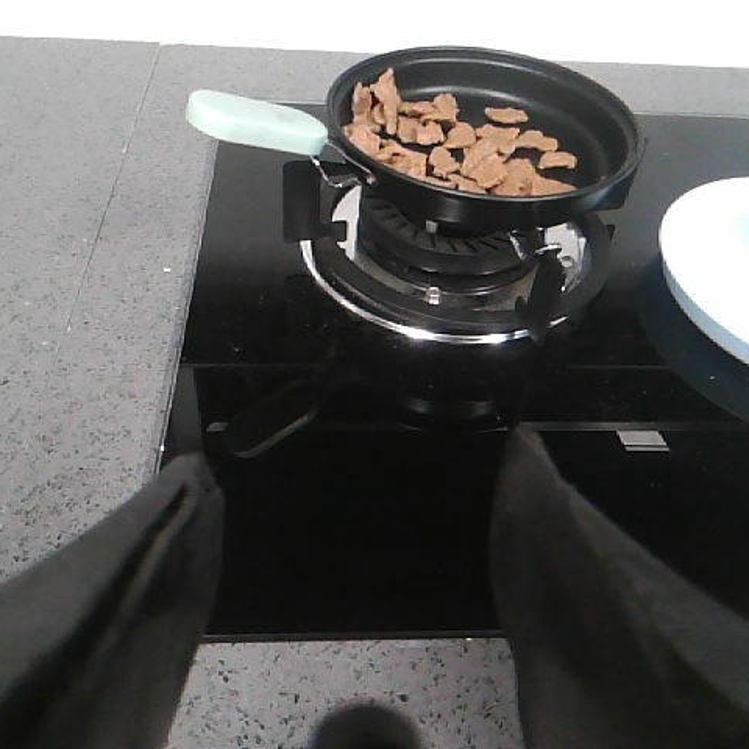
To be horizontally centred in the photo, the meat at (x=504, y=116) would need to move left.
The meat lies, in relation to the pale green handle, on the right side of it in the image.
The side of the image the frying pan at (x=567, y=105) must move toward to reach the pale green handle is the left.
